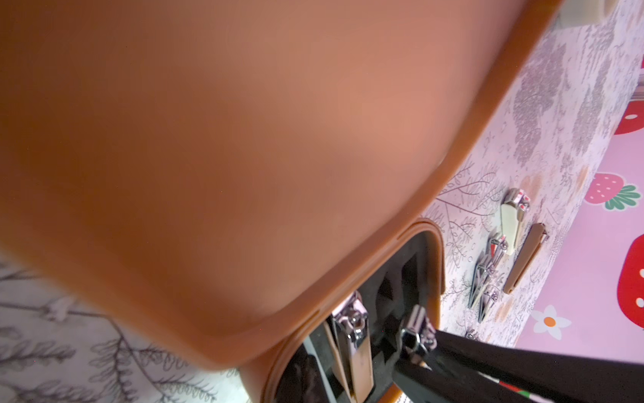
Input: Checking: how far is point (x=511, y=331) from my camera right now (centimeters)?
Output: 44.5 cm
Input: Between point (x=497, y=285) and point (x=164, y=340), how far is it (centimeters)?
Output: 33.8 cm
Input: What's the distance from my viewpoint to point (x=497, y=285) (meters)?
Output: 0.297 m
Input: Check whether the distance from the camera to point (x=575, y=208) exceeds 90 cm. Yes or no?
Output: no
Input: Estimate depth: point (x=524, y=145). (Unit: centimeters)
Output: 22.4 cm
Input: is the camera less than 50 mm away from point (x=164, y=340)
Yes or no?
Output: no
